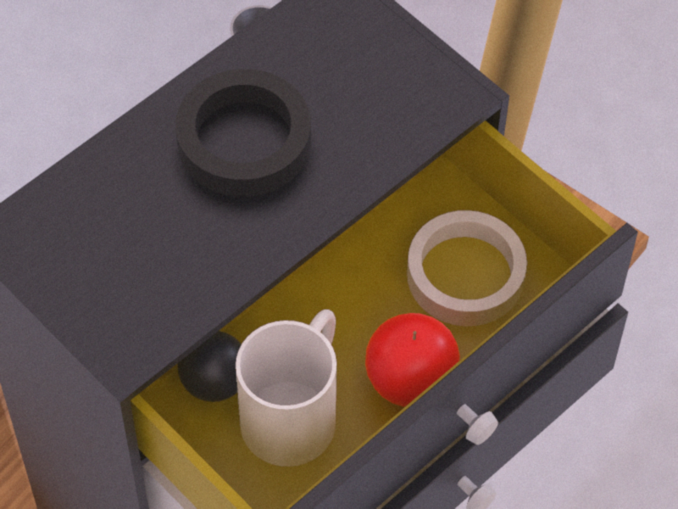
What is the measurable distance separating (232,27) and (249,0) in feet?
3.374

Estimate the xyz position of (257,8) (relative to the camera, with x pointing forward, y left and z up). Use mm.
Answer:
(2272, 94, 283)

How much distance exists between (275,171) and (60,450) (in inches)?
13.80

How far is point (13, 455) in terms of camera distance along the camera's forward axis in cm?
206.1

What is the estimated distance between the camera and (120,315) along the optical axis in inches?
58.67

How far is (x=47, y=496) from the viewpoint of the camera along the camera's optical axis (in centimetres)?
187.5

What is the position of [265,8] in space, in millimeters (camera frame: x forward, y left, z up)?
(2270, 85, 284)

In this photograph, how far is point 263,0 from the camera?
327.0 cm

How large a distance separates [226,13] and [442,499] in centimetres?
177.3

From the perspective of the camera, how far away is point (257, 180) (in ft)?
5.021

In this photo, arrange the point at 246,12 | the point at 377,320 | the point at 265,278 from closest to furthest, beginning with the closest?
the point at 265,278 → the point at 377,320 → the point at 246,12

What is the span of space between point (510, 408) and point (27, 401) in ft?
1.371

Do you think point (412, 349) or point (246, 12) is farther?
point (246, 12)

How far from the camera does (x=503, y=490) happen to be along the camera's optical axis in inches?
110.44

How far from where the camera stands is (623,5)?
3271 millimetres

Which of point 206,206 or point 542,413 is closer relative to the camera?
point 206,206

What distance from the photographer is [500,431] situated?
1598 mm

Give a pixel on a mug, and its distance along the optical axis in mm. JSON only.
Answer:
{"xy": [288, 379], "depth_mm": 1577}
